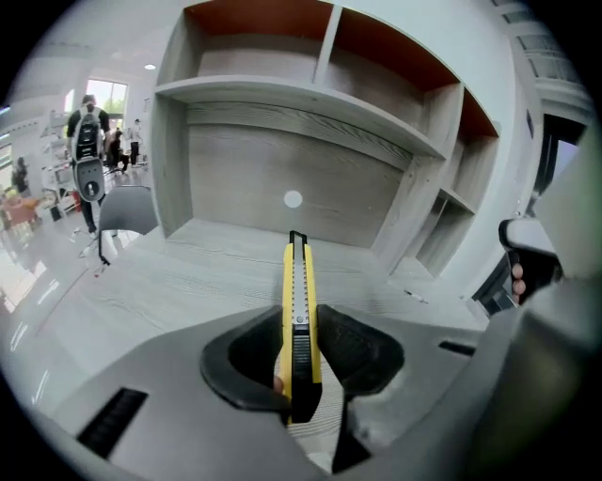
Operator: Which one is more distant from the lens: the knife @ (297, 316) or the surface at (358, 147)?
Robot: The surface at (358, 147)
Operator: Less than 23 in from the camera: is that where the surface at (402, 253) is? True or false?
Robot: True
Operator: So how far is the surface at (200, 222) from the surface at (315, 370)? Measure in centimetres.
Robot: 46.9 cm
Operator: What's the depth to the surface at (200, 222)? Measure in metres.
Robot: 0.386 m
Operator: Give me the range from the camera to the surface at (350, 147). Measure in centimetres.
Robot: 30.6 cm
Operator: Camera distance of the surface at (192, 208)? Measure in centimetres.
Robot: 37.5 cm
